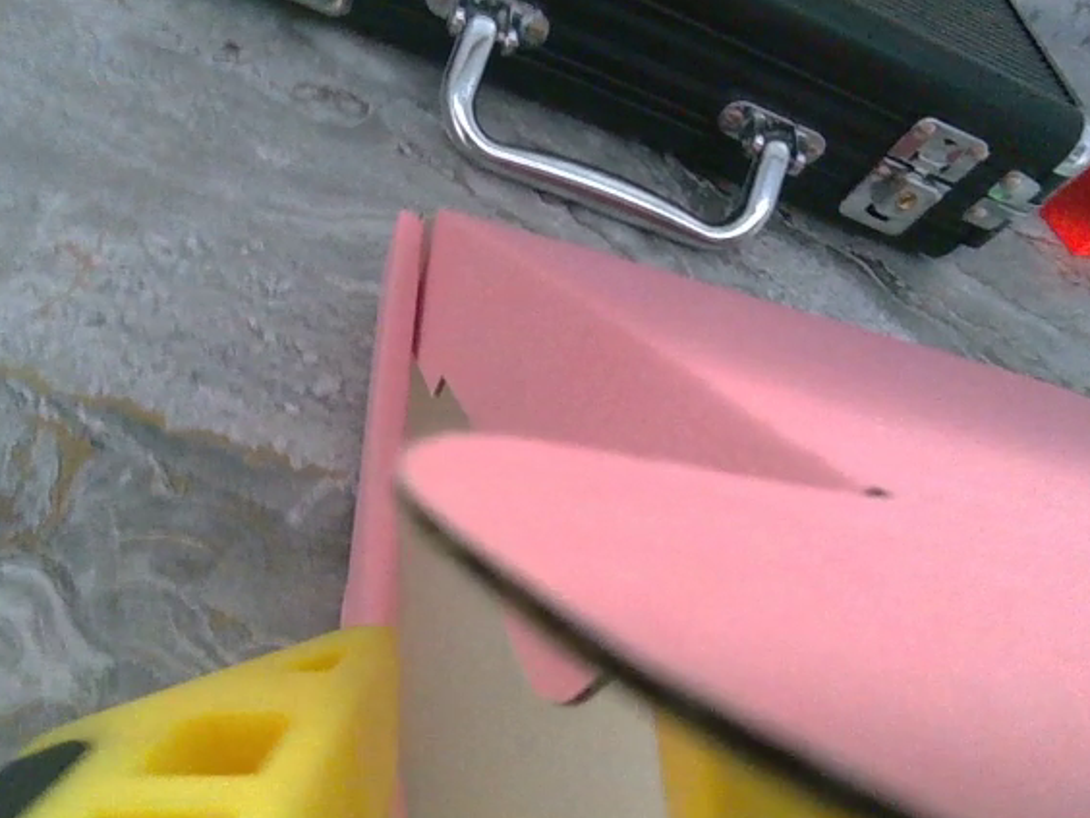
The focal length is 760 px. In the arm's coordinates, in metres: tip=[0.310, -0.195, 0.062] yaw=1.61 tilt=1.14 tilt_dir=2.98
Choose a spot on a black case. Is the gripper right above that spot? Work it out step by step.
Black case: pixel (868, 29)
Spot straight below the gripper: (410, 744)
Error right in the picture ≈ 0.098 m
Error up in the picture ≈ 0.183 m
Picture right, in the arm's axes = (cos(yaw), sin(yaw)) = (cos(1.61), sin(1.61)) = (-0.039, 0.999)
Picture up, in the arm's axes = (-sin(yaw), cos(yaw)) = (-0.999, -0.039)
Move = error right × picture right + error up × picture up = 0.098 × (-0.039, 0.999) + 0.183 × (-0.999, -0.039) = (-0.187, 0.091) m
Goal = tip + move = (0.310, -0.195) + (-0.187, 0.091) = (0.123, -0.104) m
Distance to move = √((-0.187)² + 0.091²) = 0.208 m
Lined up (within 0.02 m)? 0.208 ≥ 0.02, so no
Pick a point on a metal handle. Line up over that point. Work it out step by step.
Metal handle: pixel (580, 184)
Spot straight below the gripper: (410, 744)
Error right in the picture ≈ 0.033 m
Error up in the picture ≈ 0.148 m
Picture right, in the arm's axes = (cos(yaw), sin(yaw)) = (cos(1.61), sin(1.61)) = (-0.039, 0.999)
Picture up, in the arm's axes = (-sin(yaw), cos(yaw)) = (-0.999, -0.039)
Move = error right × picture right + error up × picture up = 0.033 × (-0.039, 0.999) + 0.148 × (-0.999, -0.039) = (-0.149, 0.027) m
Goal = tip + move = (0.310, -0.195) + (-0.149, 0.027) = (0.161, -0.168) m
Distance to move = √((-0.149)² + 0.027²) = 0.151 m
Lined up already (within 0.02 m)? 0.151 ≥ 0.02, so no
